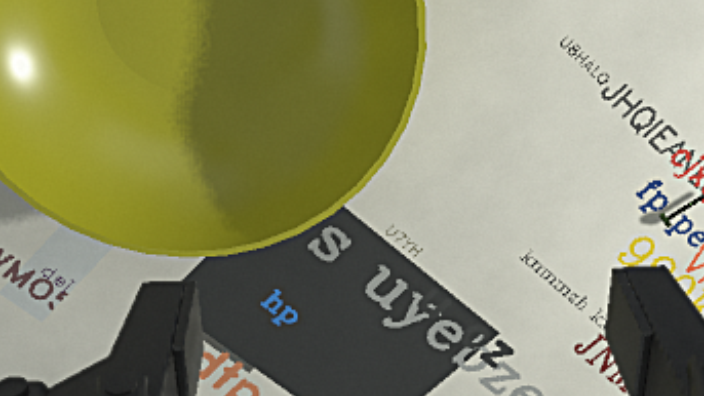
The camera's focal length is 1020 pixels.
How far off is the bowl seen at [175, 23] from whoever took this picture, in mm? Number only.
426

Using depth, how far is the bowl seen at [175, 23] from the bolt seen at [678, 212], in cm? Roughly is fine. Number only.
24

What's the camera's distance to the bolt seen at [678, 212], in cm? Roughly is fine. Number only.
48

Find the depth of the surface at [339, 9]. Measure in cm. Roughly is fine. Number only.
42

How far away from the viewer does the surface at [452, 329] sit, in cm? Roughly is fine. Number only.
51

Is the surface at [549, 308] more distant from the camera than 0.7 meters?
no

